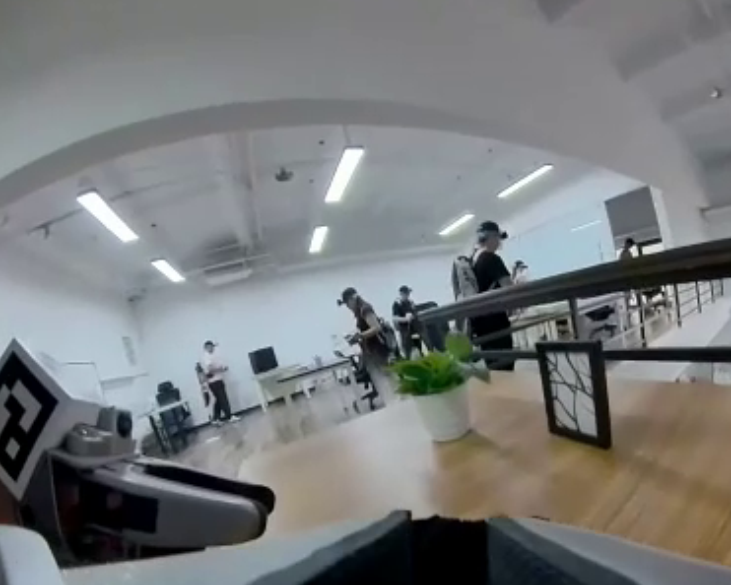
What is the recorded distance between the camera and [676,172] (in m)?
3.03

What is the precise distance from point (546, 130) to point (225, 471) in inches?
171.22

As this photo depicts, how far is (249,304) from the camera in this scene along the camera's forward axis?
5.74 metres

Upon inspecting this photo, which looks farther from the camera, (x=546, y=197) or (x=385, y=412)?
(x=546, y=197)

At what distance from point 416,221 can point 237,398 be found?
4.81m

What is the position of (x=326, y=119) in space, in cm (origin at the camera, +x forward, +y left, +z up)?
(165.7, 24.6, 95.8)

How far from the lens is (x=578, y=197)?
14.122 ft

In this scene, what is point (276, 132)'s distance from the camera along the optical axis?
3409 millimetres

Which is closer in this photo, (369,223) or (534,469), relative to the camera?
(534,469)

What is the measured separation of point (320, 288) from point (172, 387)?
132.63 inches

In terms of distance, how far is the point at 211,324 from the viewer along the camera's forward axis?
562.2 cm

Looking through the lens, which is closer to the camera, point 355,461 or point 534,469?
point 534,469

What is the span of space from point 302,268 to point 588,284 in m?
5.59

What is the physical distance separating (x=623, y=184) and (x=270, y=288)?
629.3 centimetres

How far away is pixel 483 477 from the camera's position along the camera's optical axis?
0.32 m

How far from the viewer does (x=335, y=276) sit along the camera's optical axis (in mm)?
5949

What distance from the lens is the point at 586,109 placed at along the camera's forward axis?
227.0 centimetres

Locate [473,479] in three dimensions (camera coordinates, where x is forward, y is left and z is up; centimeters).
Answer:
(32.1, -13.5, -24.5)

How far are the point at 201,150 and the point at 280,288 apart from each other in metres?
2.99

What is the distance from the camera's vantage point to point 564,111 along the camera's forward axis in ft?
7.04

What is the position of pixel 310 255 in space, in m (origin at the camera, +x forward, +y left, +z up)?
(5.966, 1.053, 0.721)

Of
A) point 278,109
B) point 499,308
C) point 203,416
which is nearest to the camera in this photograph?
point 499,308

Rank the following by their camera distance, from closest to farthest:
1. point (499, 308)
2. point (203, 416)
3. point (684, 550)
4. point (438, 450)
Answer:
point (684, 550), point (438, 450), point (499, 308), point (203, 416)
